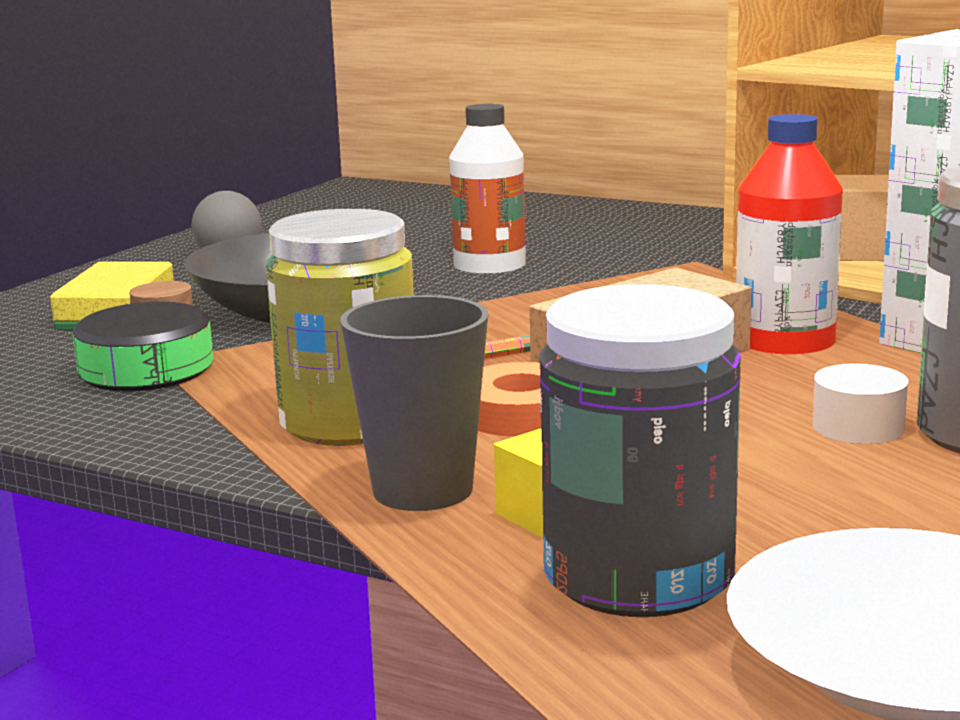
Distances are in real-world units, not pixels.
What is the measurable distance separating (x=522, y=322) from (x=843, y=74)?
0.277 meters

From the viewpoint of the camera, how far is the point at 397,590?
1.671 m

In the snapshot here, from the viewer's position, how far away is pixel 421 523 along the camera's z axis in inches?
27.61

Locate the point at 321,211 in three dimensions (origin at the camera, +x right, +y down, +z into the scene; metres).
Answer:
(-0.089, -0.084, 0.822)

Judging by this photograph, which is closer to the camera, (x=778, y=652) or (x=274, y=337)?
(x=778, y=652)

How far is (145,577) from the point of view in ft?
8.684

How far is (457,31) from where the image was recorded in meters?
1.419

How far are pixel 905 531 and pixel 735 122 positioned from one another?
1.639ft

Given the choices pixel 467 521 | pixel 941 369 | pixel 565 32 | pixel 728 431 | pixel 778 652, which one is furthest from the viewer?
pixel 565 32

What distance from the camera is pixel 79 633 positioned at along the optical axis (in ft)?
8.062

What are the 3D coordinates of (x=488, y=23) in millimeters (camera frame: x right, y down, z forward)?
(8, -323, 1400)

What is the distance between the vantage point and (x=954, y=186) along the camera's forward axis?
2.380ft

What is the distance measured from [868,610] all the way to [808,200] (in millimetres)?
357

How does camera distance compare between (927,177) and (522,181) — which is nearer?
(927,177)

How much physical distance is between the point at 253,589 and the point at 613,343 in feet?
6.928

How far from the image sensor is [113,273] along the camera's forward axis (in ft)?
3.510

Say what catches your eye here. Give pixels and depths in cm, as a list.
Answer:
- can (143, 346): 88.4 cm
- jar (312, 304): 76.9 cm

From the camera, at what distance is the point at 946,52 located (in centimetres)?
85.3
